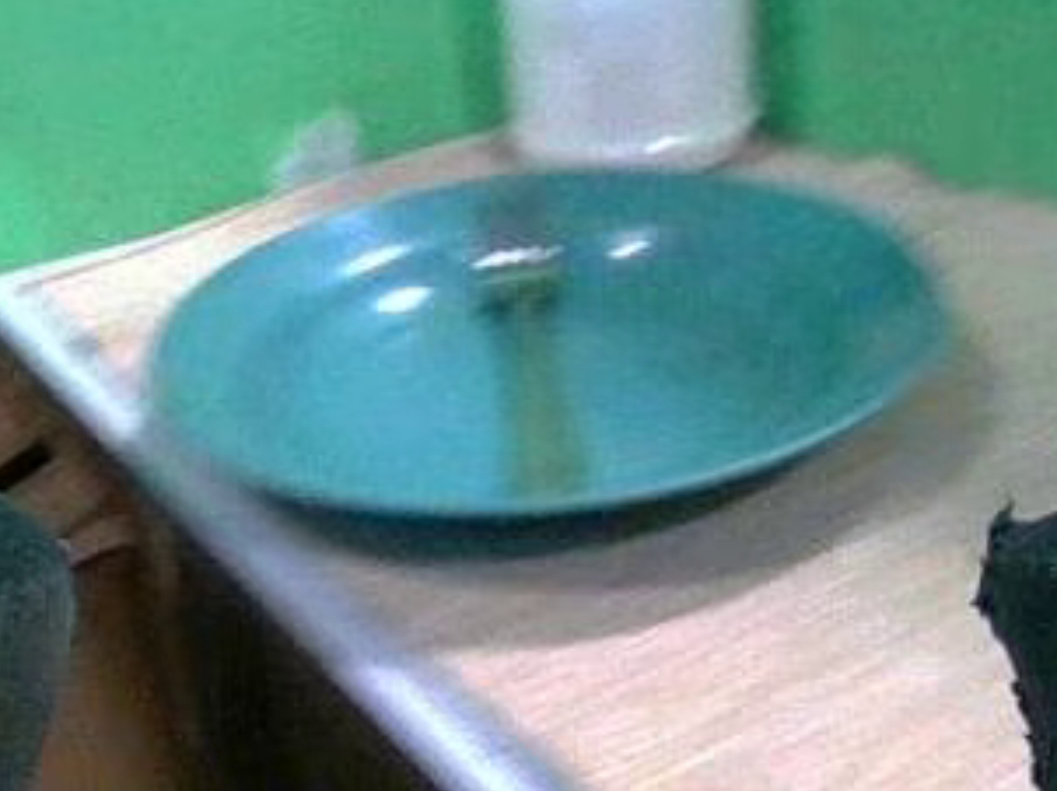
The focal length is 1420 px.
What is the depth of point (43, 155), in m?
0.554
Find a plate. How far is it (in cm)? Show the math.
Pixel: (708, 323)
Endpoints: (153, 387), (936, 300)
Size in pixels = sqrt((936 - 153)^2 + (387 - 300)^2) = 788 px
Real size: about 20.6 cm
Distance = focal length * real size / size in pixels = 1420 * 20.6 / 788 = 37.1 cm
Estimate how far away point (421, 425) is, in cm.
38.1
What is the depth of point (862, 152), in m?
0.554
